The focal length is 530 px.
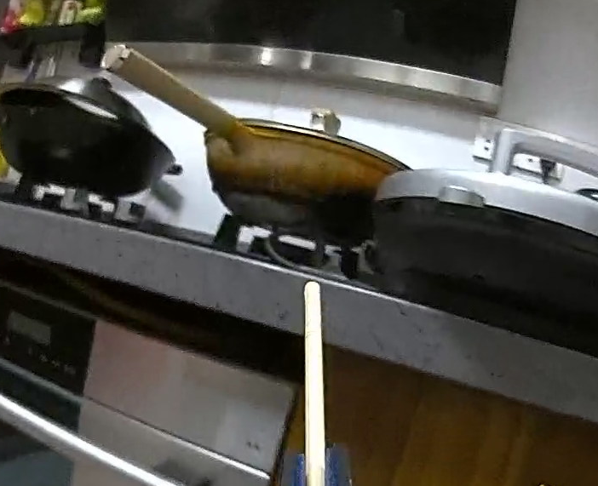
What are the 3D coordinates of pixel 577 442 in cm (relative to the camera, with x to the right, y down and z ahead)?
(20.6, 13.9, 32.5)

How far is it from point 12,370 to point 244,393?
0.894 ft

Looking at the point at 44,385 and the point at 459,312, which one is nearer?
the point at 459,312

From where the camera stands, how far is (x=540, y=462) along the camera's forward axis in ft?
1.08

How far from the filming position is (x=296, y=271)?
0.38 metres

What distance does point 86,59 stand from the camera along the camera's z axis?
3.939 feet

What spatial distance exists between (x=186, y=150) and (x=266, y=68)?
240 mm

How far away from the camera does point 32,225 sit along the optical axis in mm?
462

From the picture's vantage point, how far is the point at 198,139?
1090 mm

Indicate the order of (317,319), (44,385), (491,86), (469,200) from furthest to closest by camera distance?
(491,86) > (44,385) > (469,200) > (317,319)

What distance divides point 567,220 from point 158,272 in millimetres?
305

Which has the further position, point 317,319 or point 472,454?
point 472,454

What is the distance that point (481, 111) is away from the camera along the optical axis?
94.8 cm

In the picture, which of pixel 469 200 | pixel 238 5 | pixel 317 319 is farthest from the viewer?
pixel 238 5

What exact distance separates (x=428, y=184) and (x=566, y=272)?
11.5 centimetres

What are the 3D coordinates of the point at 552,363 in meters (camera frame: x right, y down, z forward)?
(0.171, 0.076, 0.317)

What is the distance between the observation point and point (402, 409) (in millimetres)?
368

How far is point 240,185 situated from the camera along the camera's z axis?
666 mm

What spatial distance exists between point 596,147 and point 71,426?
37.91 inches

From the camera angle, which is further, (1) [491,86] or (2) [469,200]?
(1) [491,86]

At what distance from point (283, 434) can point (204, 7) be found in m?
0.94

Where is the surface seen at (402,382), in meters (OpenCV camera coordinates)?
(0.076, 0.102, 0.371)

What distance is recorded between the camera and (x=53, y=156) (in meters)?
0.82
